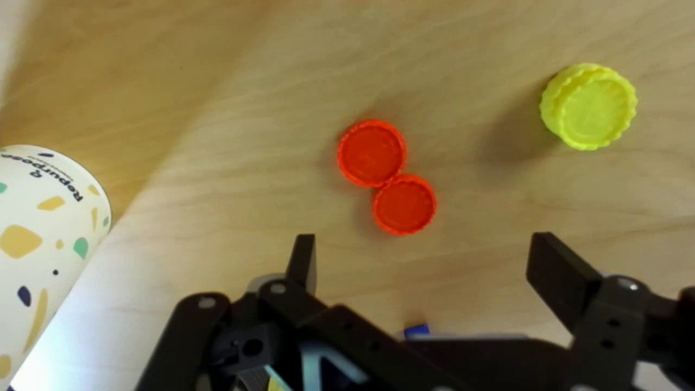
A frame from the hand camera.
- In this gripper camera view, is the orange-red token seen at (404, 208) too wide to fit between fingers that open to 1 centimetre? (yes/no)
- Yes.
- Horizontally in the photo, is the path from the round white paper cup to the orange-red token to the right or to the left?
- Right.
